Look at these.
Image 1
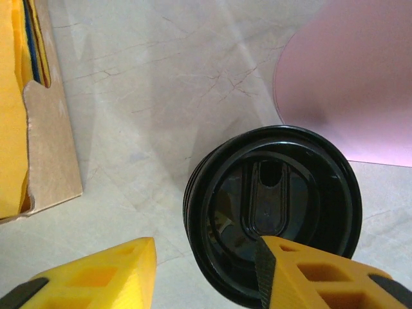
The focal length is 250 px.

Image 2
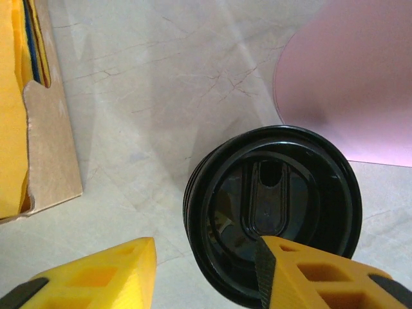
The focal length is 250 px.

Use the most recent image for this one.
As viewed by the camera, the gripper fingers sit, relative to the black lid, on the left.
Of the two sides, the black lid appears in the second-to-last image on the right.
